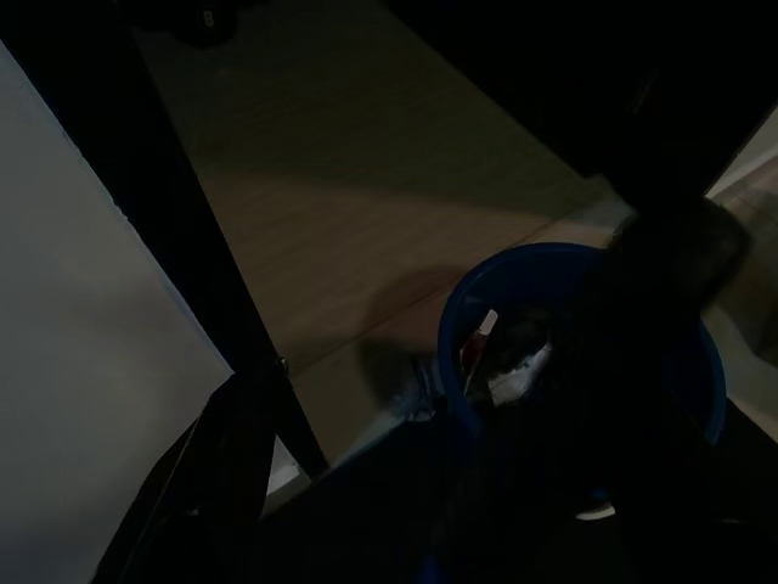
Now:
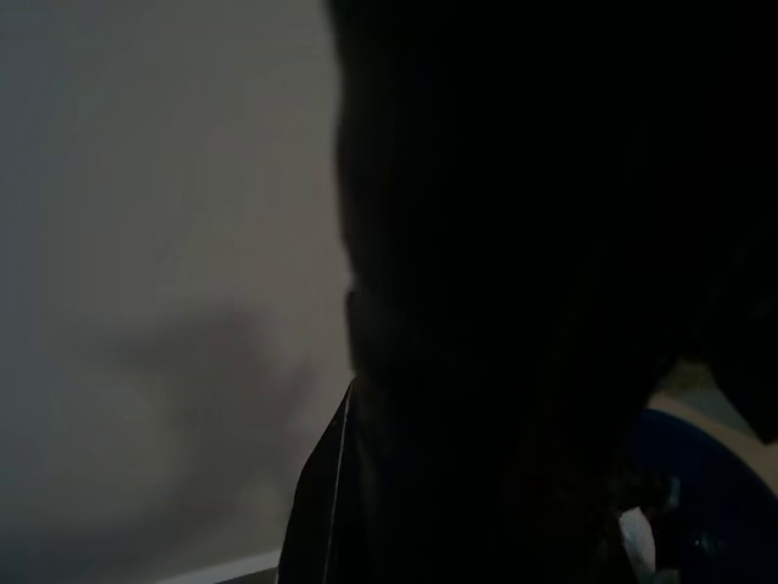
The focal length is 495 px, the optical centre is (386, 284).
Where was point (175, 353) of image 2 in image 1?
out of view
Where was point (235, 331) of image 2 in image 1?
out of view
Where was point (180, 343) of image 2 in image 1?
out of view
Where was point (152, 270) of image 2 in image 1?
out of view
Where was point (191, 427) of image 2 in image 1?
out of view
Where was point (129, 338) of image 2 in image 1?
out of view
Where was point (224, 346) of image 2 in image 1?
out of view
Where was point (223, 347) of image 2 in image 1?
out of view
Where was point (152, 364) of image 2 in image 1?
out of view
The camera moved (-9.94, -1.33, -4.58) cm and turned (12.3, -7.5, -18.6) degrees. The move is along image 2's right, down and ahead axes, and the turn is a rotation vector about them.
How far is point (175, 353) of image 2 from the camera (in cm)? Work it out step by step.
Match in image 1: out of view, so can't triangulate
Estimated depth ≈ 31.4 cm
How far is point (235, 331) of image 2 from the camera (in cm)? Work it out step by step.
Match in image 1: out of view, so can't triangulate
Estimated depth ≈ 31.7 cm
